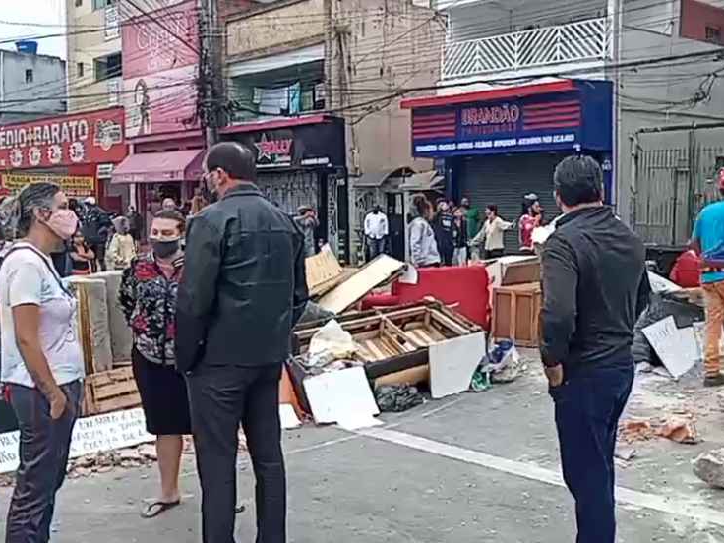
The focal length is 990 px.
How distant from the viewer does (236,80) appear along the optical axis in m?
30.3

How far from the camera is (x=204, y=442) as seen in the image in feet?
13.7

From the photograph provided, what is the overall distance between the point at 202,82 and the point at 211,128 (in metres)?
1.30

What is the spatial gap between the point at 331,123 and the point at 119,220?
24.0 ft

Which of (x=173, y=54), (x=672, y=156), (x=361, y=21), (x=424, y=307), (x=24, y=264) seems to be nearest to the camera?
(x=24, y=264)

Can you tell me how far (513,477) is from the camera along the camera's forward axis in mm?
5919

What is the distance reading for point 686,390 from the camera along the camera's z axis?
26.8ft

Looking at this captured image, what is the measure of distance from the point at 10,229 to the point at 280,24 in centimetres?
2449

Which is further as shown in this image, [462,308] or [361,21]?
[361,21]

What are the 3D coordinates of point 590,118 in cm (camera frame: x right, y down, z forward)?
(466, -312, 2013)

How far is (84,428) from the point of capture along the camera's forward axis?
6605mm

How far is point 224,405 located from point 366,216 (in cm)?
1947

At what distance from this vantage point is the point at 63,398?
405 cm

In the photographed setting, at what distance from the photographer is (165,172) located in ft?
101

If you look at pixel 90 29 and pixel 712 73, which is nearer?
pixel 712 73

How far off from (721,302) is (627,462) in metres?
2.64

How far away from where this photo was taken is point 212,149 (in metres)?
4.25

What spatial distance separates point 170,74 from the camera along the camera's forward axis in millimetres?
32687

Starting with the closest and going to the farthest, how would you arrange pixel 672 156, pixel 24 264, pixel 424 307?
pixel 24 264, pixel 424 307, pixel 672 156

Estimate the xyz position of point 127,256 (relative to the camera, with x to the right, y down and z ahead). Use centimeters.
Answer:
(-346, -23, 1481)

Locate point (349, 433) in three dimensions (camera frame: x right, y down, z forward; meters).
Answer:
(-0.09, 1.15, 7.08)

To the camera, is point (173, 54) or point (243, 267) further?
point (173, 54)

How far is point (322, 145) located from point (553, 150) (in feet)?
25.2
